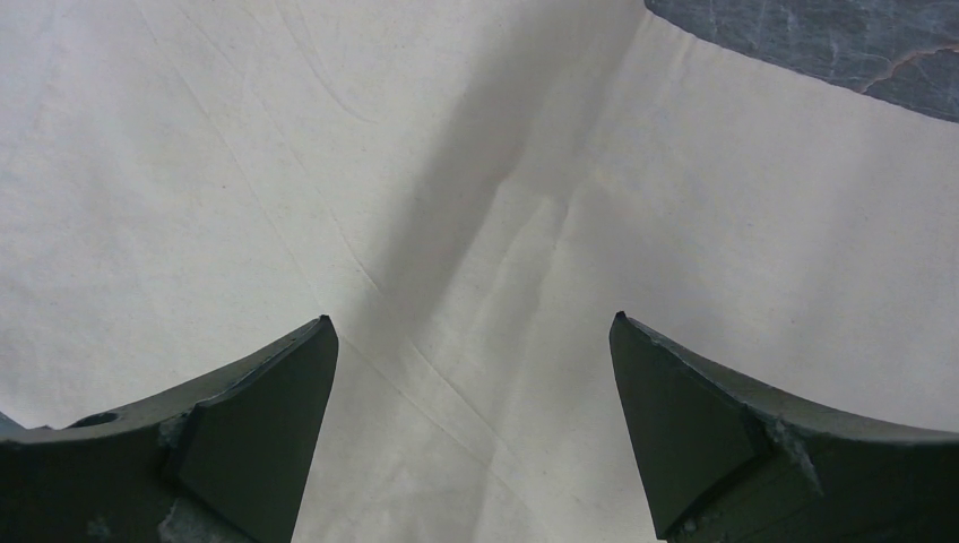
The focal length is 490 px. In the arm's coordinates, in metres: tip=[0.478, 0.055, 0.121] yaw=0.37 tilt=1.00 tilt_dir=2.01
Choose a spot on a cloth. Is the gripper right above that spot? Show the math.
Cloth: at (464, 174)
Spot straight below the gripper: (494, 327)
Gap right in the image: about -0.016 m
Gap up in the image: about 0.082 m
Image right, in the arm's axes = (cos(yaw), sin(yaw)) = (cos(0.37), sin(0.37)) = (0.932, 0.362)
Image up, in the arm's axes = (-sin(yaw), cos(yaw)) = (-0.362, 0.932)
Move = gap right * image right + gap up * image up = -0.016 * (0.932, 0.362) + 0.082 * (-0.362, 0.932) = (-0.045, 0.071) m
Target = tip + move = (0.478, 0.055) + (-0.045, 0.071) = (0.433, 0.126) m
Distance to move = sqrt((-0.045)^2 + 0.071^2) = 0.084 m
Lined up (within 0.02 m)? 0.084 >= 0.02, so no
